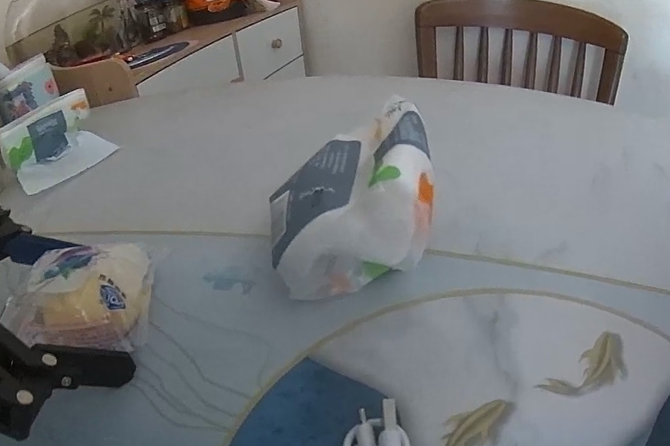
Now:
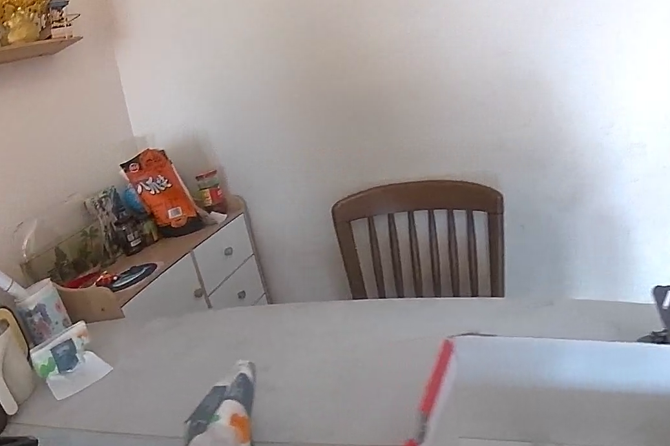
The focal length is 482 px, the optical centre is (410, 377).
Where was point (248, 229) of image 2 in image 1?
[300, 27]
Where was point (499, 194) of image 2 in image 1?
[623, 32]
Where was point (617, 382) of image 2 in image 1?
out of view
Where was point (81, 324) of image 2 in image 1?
[79, 92]
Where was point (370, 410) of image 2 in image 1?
[606, 225]
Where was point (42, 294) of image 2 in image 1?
[30, 70]
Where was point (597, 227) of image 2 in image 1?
out of view
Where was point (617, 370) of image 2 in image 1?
out of view
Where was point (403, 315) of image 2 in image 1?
[585, 115]
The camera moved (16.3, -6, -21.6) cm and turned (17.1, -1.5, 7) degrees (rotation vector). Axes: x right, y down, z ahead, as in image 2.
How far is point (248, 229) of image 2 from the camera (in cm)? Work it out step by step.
Same point in image 1: (300, 27)
Lens distortion: too large to triangulate
Estimated depth ≈ 131.4 cm
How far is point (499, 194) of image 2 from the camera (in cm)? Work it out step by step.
Same point in image 1: (623, 32)
Lens distortion: too large to triangulate
Estimated depth ≈ 110.0 cm
